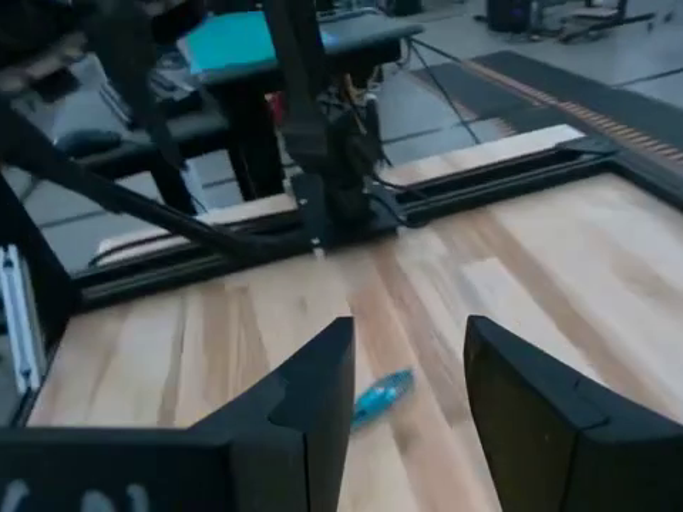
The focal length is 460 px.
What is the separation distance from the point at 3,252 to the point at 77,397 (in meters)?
0.180

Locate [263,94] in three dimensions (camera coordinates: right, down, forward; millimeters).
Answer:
(-147, -310, 895)

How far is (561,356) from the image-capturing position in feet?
1.293

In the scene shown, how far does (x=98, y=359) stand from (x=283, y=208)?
1.038 ft

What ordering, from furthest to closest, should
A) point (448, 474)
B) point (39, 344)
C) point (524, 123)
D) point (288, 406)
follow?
point (524, 123), point (39, 344), point (448, 474), point (288, 406)

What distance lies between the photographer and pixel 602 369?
1.231ft

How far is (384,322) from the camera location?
1.548 ft

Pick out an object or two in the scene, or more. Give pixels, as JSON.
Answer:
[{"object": "teal cable", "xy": [380, 396]}]

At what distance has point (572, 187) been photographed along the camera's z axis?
610 millimetres

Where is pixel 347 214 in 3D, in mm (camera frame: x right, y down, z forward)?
(9, -53, 580)

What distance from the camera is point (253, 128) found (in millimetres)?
929

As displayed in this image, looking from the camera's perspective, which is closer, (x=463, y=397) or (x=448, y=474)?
(x=448, y=474)

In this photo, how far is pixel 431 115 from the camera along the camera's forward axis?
3.201 meters

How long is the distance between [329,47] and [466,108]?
2.523 meters

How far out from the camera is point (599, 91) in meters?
3.043

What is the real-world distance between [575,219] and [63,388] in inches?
23.81

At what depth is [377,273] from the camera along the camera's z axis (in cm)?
53.8

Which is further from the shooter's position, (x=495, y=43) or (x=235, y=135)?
(x=495, y=43)
